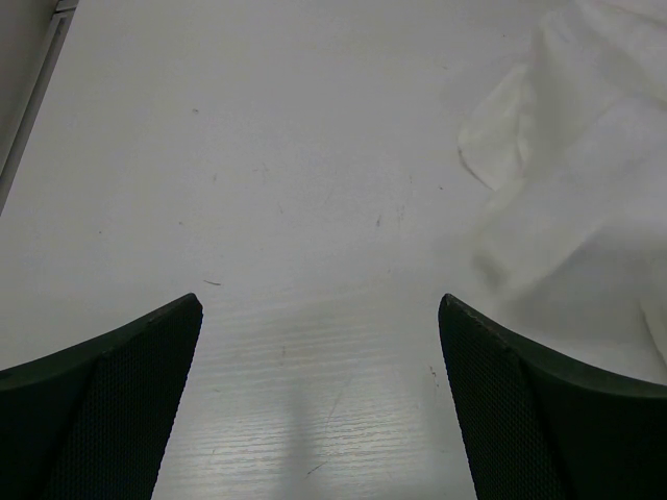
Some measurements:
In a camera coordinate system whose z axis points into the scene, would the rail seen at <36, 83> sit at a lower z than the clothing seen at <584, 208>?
No
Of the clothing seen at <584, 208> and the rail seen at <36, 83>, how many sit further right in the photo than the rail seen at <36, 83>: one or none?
One
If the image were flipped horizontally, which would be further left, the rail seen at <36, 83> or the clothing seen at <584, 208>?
The clothing
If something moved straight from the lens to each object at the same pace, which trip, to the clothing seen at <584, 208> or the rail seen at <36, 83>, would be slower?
The rail
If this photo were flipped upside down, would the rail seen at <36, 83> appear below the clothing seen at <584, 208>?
Yes
